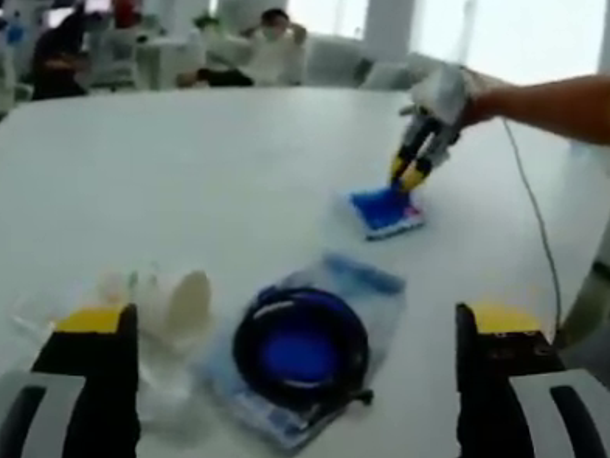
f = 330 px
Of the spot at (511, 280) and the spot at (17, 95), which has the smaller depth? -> spot at (511, 280)
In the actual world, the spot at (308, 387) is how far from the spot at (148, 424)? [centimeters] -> 12.6
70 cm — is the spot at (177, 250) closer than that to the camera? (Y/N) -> Y
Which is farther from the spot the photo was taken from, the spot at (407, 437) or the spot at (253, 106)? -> spot at (253, 106)
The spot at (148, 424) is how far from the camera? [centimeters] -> 19.6
